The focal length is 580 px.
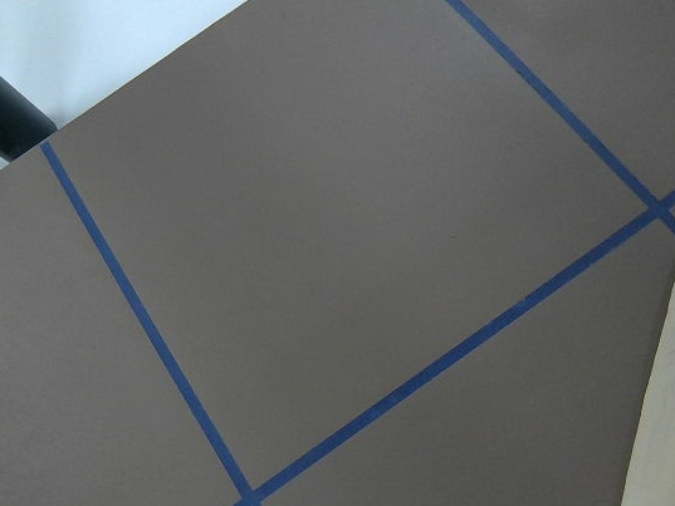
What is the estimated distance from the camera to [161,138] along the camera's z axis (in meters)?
0.557

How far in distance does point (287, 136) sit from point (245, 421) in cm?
25.7

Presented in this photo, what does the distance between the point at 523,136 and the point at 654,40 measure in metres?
0.145

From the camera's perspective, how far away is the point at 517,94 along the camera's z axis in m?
0.527

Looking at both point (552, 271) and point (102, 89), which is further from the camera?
point (102, 89)

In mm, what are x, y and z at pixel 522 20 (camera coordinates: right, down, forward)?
(169, -212, 549)

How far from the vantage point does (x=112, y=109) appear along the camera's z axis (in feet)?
1.881

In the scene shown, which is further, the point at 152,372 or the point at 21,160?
the point at 21,160

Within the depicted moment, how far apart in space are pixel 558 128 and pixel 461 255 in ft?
0.462

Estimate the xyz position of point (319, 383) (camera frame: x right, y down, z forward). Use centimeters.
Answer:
(-1.4, 10.6, 47.2)

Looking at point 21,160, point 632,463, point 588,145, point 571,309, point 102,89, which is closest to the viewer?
point 632,463

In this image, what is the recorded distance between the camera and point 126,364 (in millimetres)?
495

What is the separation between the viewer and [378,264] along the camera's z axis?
1.626 feet

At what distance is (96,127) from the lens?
22.42 inches

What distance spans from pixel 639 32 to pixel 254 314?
0.420 metres

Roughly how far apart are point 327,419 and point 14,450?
10.66 inches

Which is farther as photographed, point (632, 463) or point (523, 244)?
point (523, 244)

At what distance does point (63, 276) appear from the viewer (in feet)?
1.726

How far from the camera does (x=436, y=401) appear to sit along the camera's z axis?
45.8cm

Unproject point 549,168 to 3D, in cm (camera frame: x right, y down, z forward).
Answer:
(17.9, -7.1, 50.3)

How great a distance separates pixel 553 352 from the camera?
0.458 metres

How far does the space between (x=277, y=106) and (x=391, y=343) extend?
0.247m

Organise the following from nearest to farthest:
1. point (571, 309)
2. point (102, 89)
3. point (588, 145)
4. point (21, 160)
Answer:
1. point (571, 309)
2. point (588, 145)
3. point (21, 160)
4. point (102, 89)
